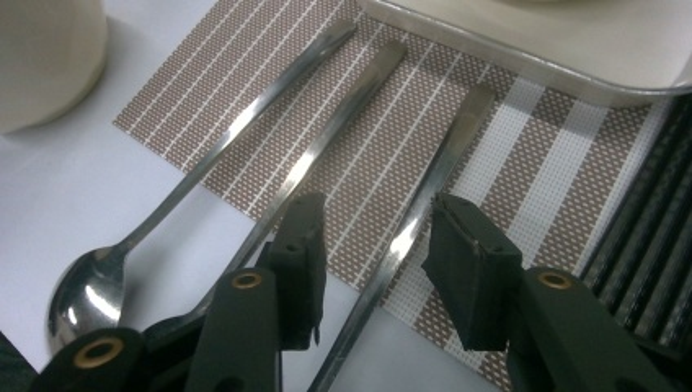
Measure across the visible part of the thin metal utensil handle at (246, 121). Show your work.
Actual size ~ 13.3 cm
Edges: (117, 248), (348, 22)
Apparent size = sqrt((348 - 117)**2 + (248 - 22)**2) = 323 px
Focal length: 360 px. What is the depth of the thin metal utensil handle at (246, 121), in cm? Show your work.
Distance from the camera = focal length * actual size / apparent size = 360 * 13.3 / 323 = 14.8 cm
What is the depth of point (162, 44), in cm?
18.0
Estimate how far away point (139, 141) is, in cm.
16.1
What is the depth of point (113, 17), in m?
0.195
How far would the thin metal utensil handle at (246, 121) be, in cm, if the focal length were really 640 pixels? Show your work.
Distance from the camera = focal length * actual size / apparent size = 640 * 13.3 / 323 = 26.4 cm
